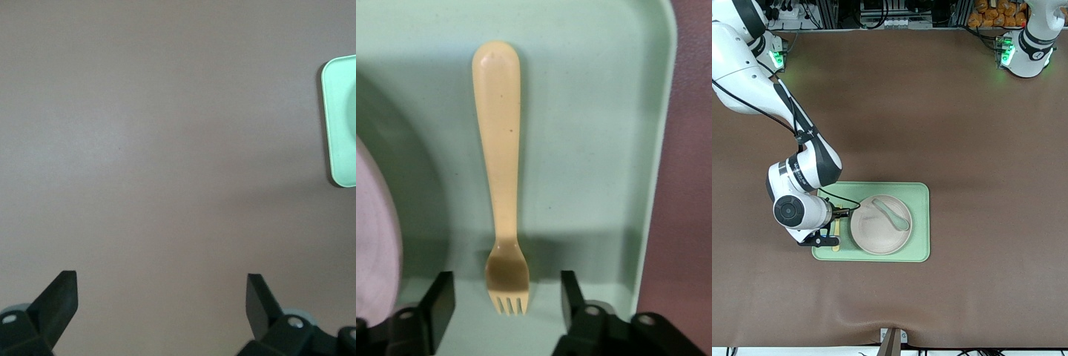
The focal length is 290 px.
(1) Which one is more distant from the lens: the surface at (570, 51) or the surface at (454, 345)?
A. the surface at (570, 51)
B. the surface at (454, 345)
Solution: B. the surface at (454, 345)
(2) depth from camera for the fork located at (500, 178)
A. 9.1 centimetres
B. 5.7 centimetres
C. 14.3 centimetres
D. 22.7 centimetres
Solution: C. 14.3 centimetres
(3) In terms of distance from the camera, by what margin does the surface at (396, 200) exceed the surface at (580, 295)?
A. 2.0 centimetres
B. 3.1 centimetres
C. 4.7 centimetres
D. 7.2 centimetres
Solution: B. 3.1 centimetres
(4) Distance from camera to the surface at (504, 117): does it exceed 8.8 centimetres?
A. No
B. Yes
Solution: B. Yes
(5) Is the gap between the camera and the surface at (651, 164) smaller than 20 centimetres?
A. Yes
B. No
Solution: A. Yes
